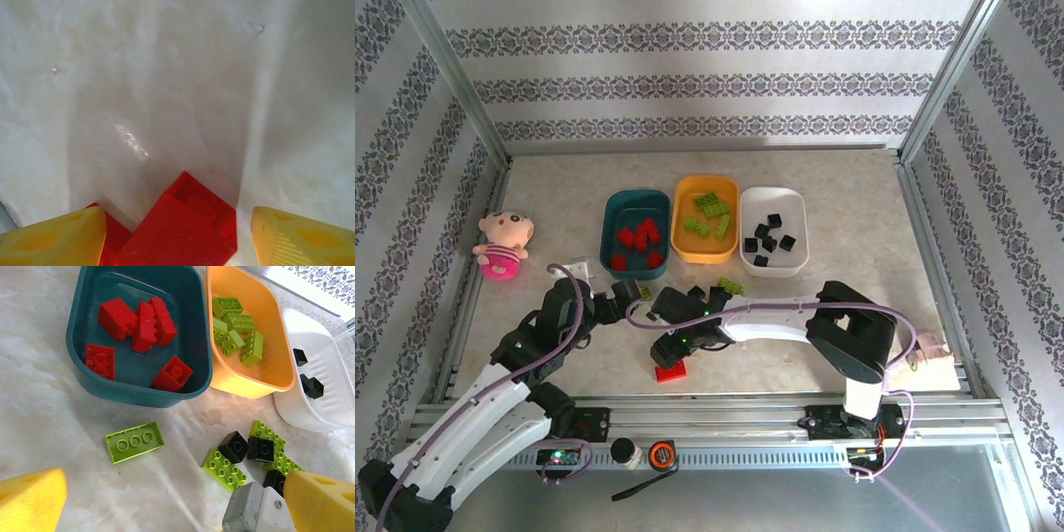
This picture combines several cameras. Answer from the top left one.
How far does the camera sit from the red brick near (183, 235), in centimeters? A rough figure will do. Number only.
8

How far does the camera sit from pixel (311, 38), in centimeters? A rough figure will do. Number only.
9

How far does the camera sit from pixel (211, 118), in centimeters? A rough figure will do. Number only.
10

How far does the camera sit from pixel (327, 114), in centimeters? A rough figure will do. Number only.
9

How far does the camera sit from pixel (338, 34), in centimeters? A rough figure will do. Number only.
9

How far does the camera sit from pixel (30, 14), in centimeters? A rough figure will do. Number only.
12

